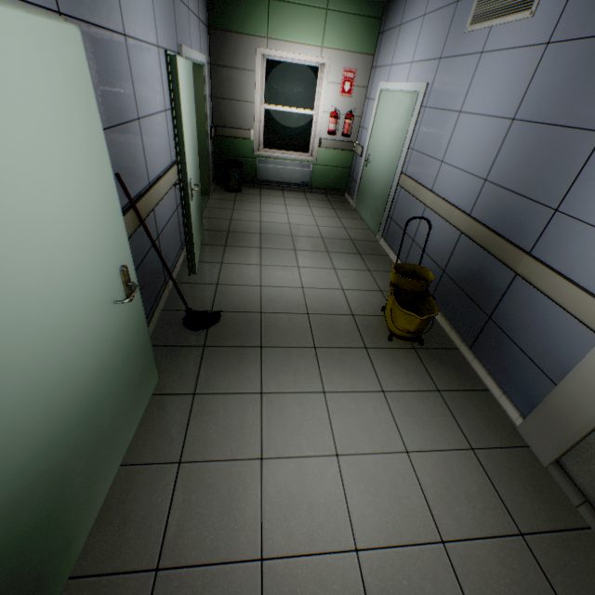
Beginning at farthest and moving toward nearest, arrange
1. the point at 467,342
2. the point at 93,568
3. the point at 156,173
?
the point at 467,342 → the point at 156,173 → the point at 93,568

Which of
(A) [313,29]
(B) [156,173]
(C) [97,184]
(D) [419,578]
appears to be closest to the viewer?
(C) [97,184]

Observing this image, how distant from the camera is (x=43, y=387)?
109cm

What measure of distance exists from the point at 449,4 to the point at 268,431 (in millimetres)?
4858

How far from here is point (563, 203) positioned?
2.04m

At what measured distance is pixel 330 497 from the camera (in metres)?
1.77

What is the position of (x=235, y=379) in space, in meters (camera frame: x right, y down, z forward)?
(-0.50, 0.66, 2.38)

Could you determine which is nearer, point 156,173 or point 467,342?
point 156,173

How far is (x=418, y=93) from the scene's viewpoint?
156 inches

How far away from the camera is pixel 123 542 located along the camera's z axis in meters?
1.50

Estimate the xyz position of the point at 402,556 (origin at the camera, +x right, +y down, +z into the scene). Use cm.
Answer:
(56, 138, 158)

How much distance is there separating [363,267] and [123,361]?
3264 millimetres

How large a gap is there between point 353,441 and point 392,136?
14.8 feet

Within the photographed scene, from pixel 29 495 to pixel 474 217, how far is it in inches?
140

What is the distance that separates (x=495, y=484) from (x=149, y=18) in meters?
4.33

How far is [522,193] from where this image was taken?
236 centimetres

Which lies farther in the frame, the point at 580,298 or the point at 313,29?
the point at 313,29

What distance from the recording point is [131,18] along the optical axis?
2096 millimetres

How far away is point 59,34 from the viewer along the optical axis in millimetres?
1031

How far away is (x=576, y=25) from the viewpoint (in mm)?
2002

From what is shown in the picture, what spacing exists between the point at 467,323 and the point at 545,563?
5.89ft

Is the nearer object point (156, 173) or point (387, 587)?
point (387, 587)

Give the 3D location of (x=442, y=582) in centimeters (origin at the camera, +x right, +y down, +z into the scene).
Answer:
(74, 145, 152)
